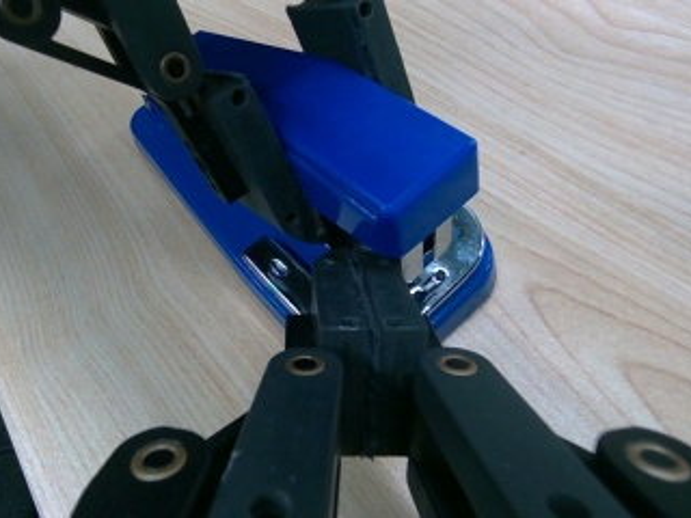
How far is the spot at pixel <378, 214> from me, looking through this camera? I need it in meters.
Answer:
0.079 meters
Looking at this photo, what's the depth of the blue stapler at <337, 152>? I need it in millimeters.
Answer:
85 millimeters
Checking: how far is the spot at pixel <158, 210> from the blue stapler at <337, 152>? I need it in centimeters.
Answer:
9.6 centimeters
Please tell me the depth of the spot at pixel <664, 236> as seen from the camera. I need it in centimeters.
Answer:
13.7 centimeters
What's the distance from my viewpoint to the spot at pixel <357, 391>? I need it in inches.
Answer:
2.5 inches
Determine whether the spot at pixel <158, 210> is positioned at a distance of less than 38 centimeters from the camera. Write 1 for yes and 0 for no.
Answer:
1
